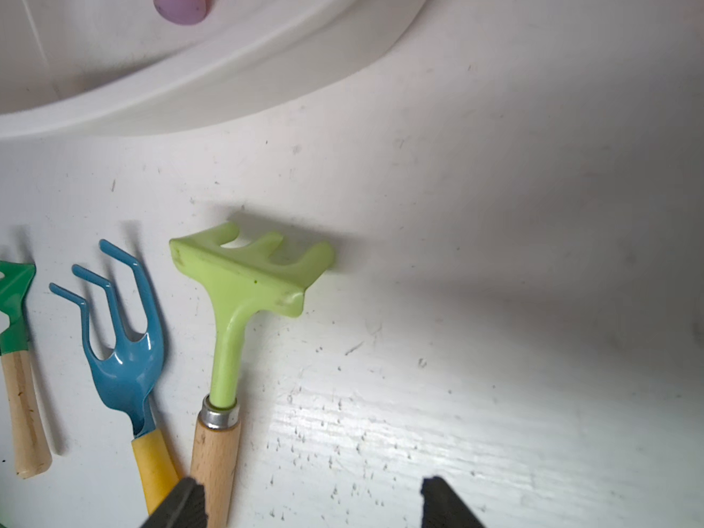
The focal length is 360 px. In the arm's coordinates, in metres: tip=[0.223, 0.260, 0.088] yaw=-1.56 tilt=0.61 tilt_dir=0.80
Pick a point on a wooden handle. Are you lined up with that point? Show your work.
Wooden handle: pixel (33, 459)
Spot straight below the gripper: (387, 399)
Error right in the image ~ -0.256 m
Error up in the image ~ -0.076 m
Image right, in the arm's axes = (cos(yaw), sin(yaw)) = (cos(-1.56), sin(-1.56)) = (0.011, -1.000)
Image up, in the arm's axes = (-sin(yaw), cos(yaw)) = (1.000, 0.011)
Move = error right * image right + error up * image up = -0.256 * (0.011, -1.000) + (-0.076) * (1.000, 0.011) = (-0.079, 0.255) m
Target = tip + move = (0.223, 0.260) + (-0.079, 0.255) = (0.144, 0.515) m
Length of the move = sqrt((-0.079)**2 + 0.255**2) = 0.267 m
Lined up (within 0.02 m)? 0.267 >= 0.02, so no
